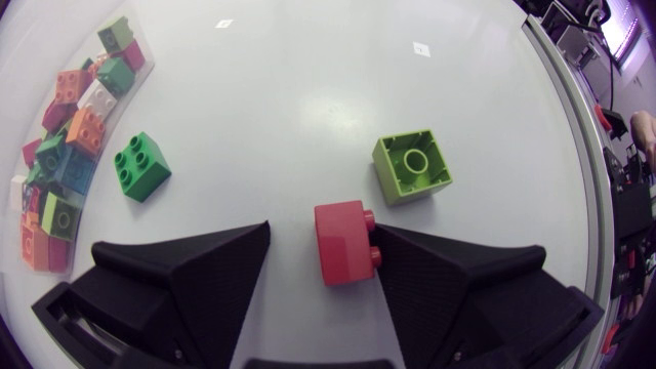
- If the two vertical halves of the frame changed places, would the green brick near 142,167 be found to the right of the centre line?
[A] yes [B] no
- A
- Which direction, as seen by the camera, would carry the green brick near 142,167 away from the red brick near 343,241 rather than toward it: left or right?
[A] right [B] left
- B
